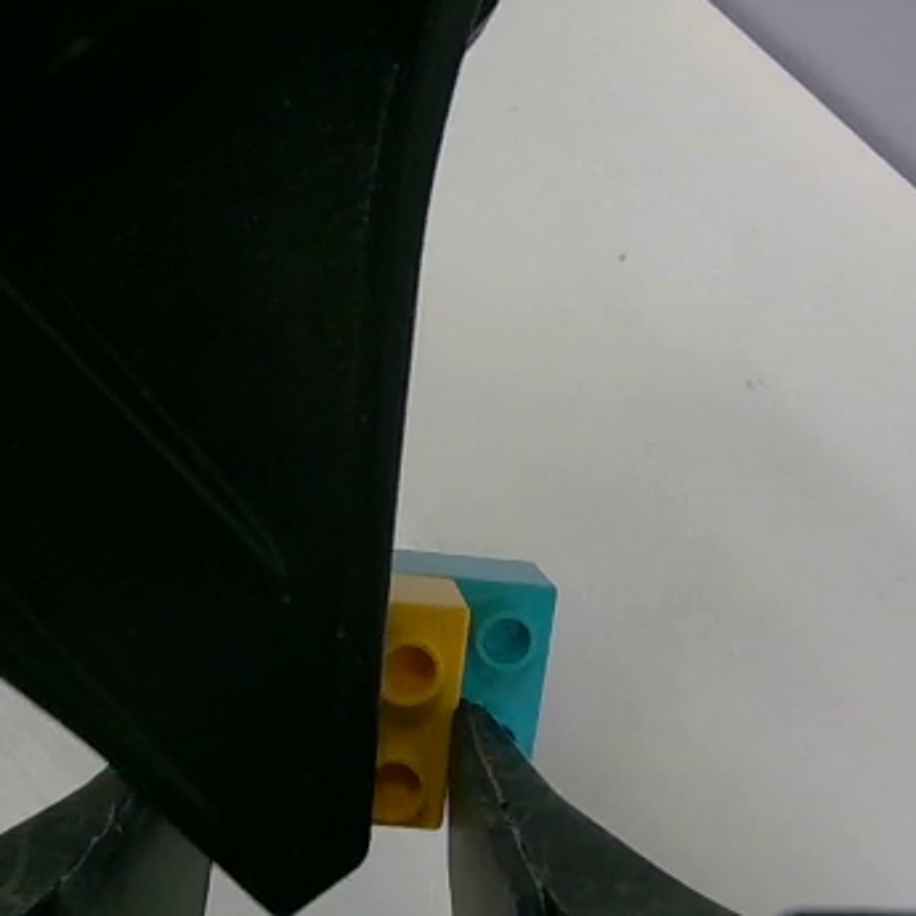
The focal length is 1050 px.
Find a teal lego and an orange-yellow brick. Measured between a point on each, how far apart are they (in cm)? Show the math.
Teal lego: pixel (511, 596), depth ~ 14.9 cm
Orange-yellow brick: pixel (428, 604), depth ~ 13.6 cm
Offset across the image ~ 1.3 cm
Depth offset = 14.9 - 13.6 = 1.3 cm
Total distance = sqrt(offset across the image**2 + depth offset**2) = sqrt(1.3**2 + 1.3**2) = 1.8 cm
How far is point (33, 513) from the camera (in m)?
0.083
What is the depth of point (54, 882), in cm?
8.3
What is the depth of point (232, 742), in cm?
9.3
